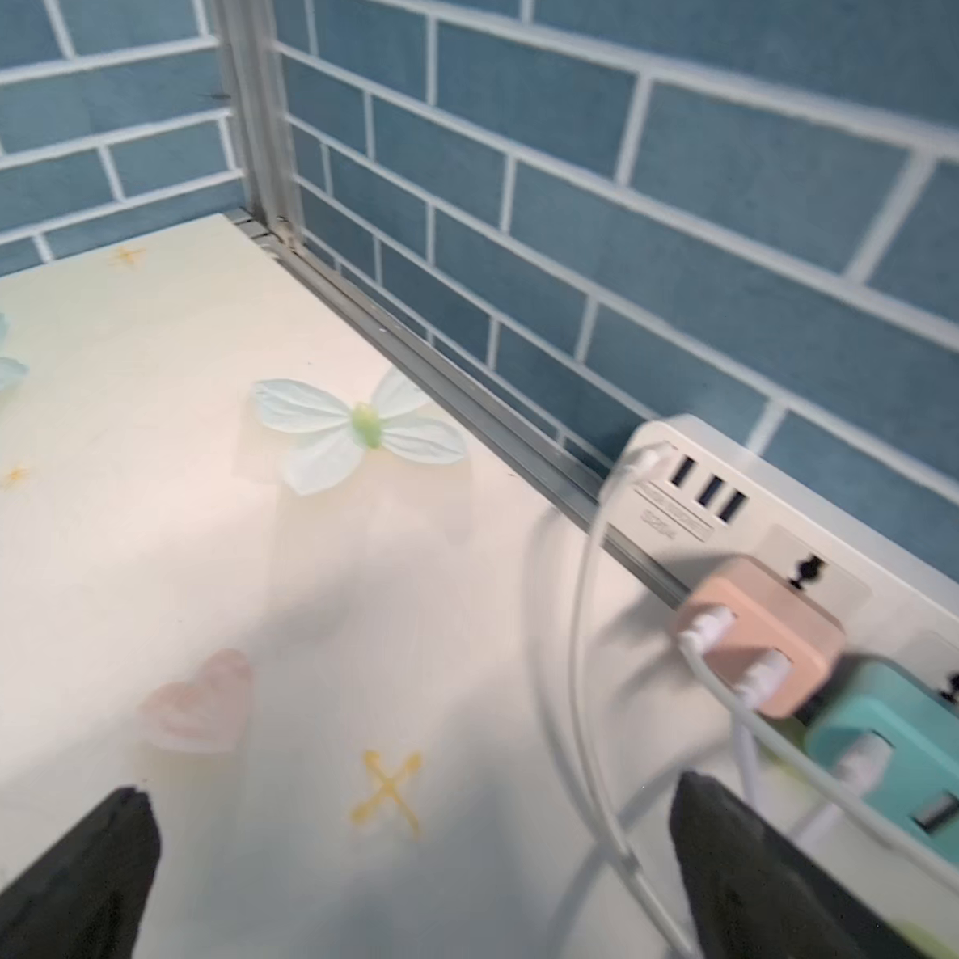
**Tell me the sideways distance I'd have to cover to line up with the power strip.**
Estimate: 0.126 metres to the right.

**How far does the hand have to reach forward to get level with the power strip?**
Around 0.131 metres to go.

